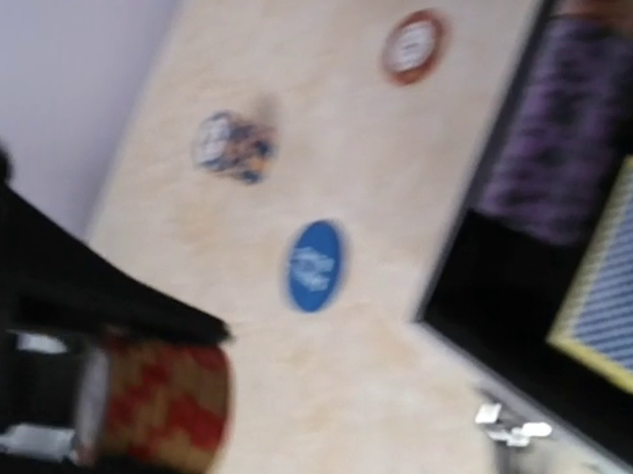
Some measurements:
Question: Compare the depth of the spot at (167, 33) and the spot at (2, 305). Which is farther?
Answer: spot at (167, 33)

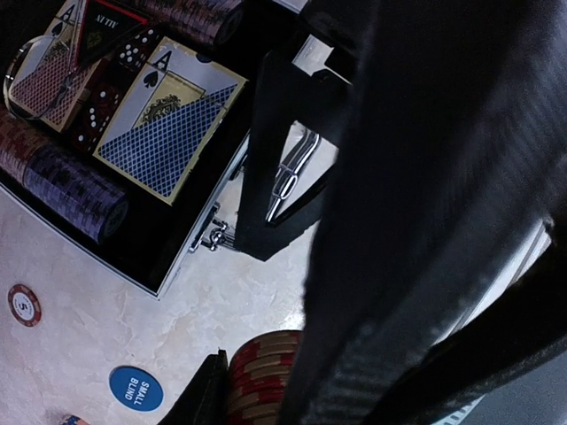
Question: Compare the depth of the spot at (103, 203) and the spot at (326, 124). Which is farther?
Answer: spot at (103, 203)

